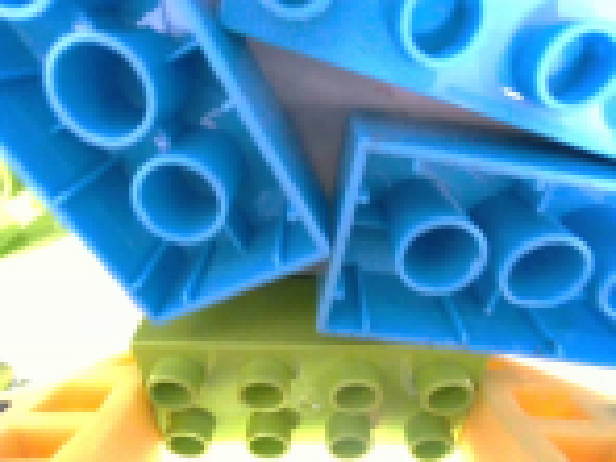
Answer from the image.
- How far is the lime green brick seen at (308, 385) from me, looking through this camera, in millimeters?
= 72
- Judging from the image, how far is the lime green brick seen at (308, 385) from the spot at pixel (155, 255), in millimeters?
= 37
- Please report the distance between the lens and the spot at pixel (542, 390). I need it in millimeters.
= 68
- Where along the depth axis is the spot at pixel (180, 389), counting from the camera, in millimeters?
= 71
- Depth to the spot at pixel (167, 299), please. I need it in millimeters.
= 63
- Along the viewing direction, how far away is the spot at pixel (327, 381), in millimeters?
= 71
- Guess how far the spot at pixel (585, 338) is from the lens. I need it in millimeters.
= 60
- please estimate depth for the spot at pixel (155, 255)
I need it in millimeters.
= 64
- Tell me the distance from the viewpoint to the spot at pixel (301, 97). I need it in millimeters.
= 62
